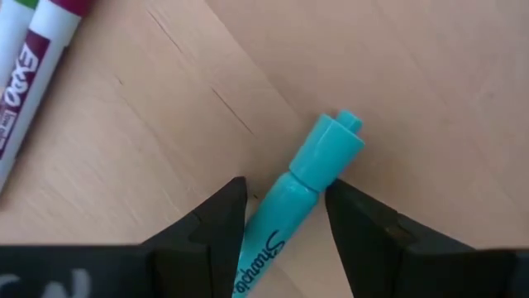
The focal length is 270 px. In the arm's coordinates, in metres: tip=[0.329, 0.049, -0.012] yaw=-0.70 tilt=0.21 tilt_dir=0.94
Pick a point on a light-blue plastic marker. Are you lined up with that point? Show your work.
Light-blue plastic marker: at (333, 145)
Spot straight below the gripper: (291, 195)
Error right in the image ≈ 0.010 m
Error up in the image ≈ 0.024 m
Image right, in the arm's axes = (cos(yaw), sin(yaw)) = (cos(-0.70), sin(-0.70)) = (0.765, -0.644)
Image up, in the arm's axes = (-sin(yaw), cos(yaw)) = (0.644, 0.765)
Move = error right * image right + error up * image up = 0.010 * (0.765, -0.644) + 0.024 * (0.644, 0.765) = (0.023, 0.012) m
Target = tip + move = (0.329, 0.049) + (0.023, 0.012) = (0.352, 0.061) m
Length of the move = sqrt(0.023^2 + 0.012^2) = 0.026 m
Lined up (within 0.02 m)? 0.026 >= 0.02, so no
